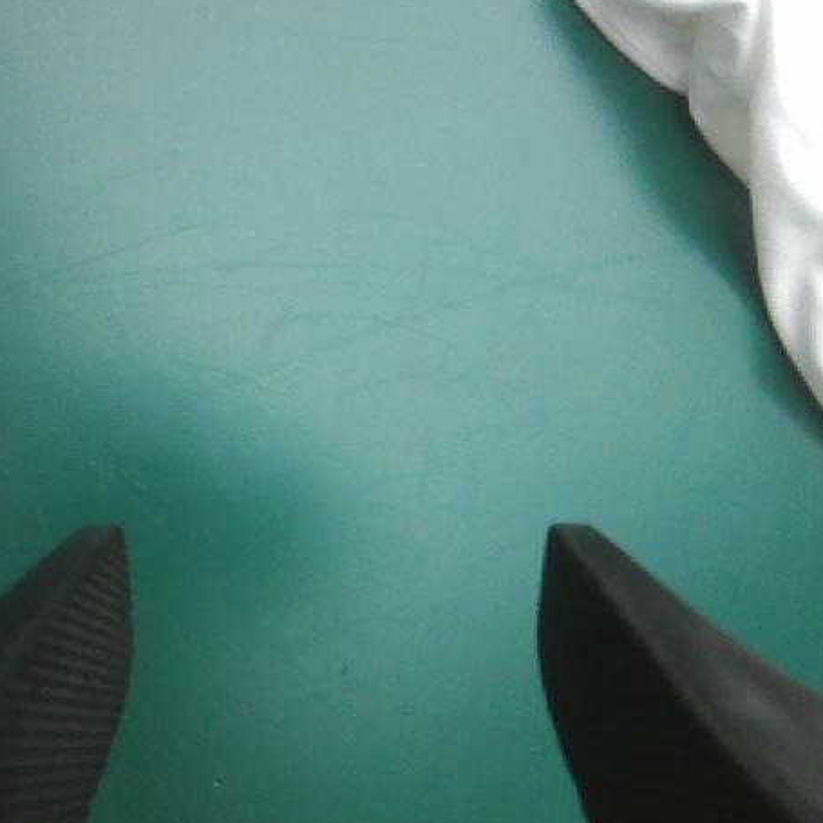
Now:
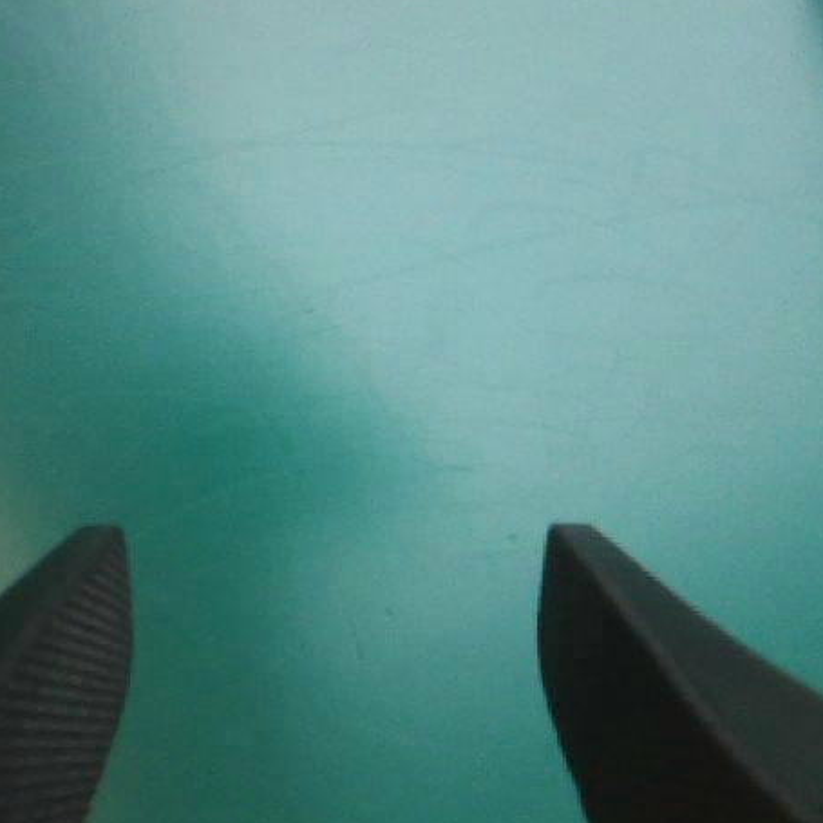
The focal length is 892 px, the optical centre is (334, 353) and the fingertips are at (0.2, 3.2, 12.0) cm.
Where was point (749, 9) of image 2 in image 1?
[516, 96]
